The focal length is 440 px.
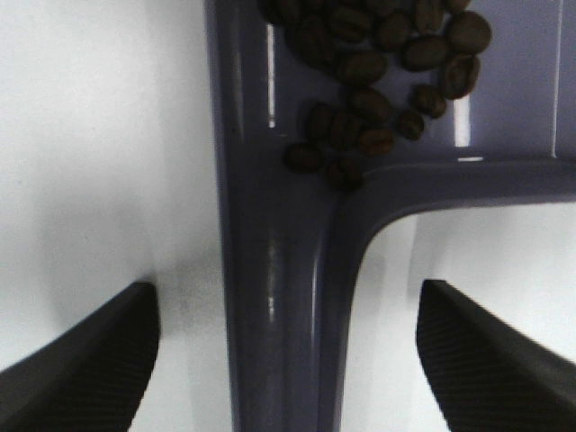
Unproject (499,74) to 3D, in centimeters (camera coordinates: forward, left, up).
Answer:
(12.7, -6.1, 3.5)

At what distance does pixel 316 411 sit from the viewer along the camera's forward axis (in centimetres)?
16.5

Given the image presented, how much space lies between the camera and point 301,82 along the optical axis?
12.0 centimetres

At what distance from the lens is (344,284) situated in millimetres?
136

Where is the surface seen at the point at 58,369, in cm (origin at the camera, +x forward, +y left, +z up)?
(7.7, 3.9, -3.0)

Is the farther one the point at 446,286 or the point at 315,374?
the point at 315,374

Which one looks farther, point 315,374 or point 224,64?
point 315,374

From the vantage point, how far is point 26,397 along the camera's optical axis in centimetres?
6.8

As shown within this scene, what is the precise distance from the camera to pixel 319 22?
4.45 inches

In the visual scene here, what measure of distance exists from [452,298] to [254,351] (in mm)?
75

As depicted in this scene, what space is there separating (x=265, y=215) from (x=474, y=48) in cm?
7.4

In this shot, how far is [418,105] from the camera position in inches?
4.95

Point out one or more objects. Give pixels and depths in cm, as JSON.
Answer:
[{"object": "coffee bean", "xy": [378, 72], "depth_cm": 11.8}]

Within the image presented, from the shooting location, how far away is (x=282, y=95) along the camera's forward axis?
0.121 m

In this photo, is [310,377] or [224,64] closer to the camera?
[224,64]

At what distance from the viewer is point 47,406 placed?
68mm

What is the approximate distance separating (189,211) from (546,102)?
11.0 cm

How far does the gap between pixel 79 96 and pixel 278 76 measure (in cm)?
5.0
